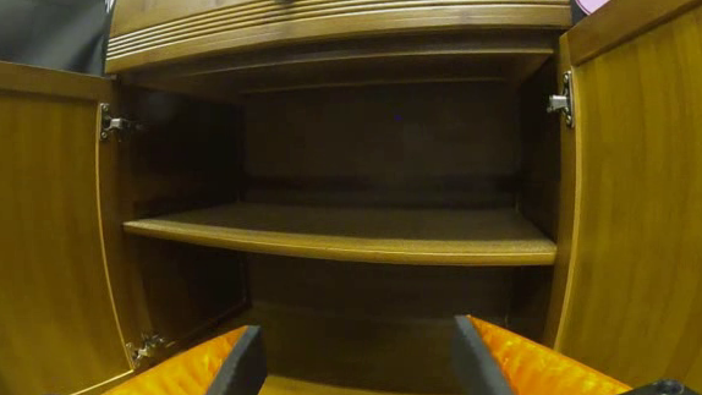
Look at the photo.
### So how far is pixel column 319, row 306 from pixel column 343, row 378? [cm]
about 26.5 centimetres

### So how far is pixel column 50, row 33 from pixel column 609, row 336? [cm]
about 162.3 centimetres

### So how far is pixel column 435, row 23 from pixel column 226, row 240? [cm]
about 38.3 centimetres

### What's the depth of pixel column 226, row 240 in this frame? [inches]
about 19.2 inches

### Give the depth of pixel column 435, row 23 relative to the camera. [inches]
about 13.3 inches

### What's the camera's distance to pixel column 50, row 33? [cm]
about 95.3 centimetres

